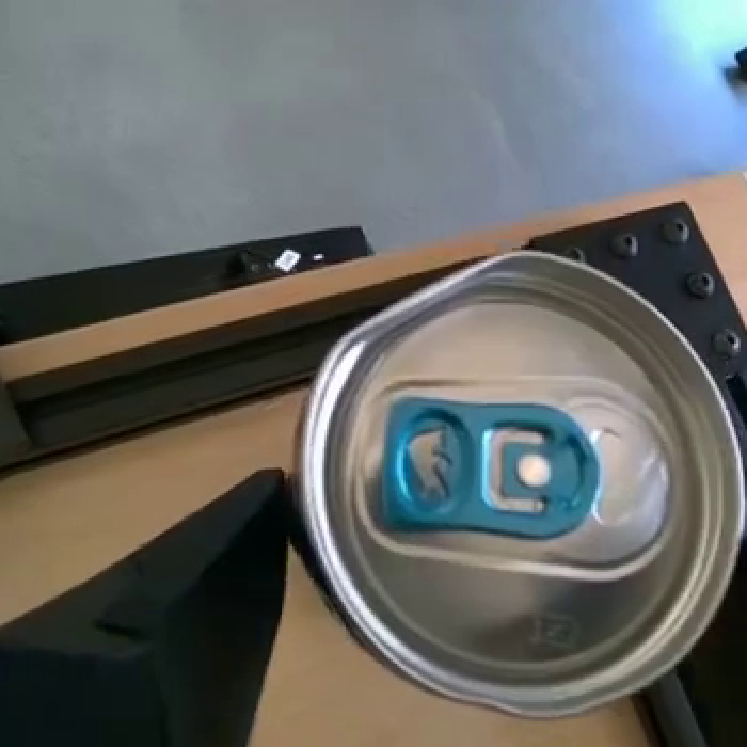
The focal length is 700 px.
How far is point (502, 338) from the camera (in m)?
0.09
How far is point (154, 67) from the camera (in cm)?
117.5
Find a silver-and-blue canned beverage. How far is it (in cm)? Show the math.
Location: (519, 479)
Opposite edges: (423, 290), (626, 694)
Size in pixels = sqrt((626 - 423)^2 + (694 - 290)^2) = 452 px
Real size: about 5.2 cm
Depth = focal length * real size / size in pixels = 700 * 5.2 / 452 = 8.1 cm
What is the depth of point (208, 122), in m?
1.17
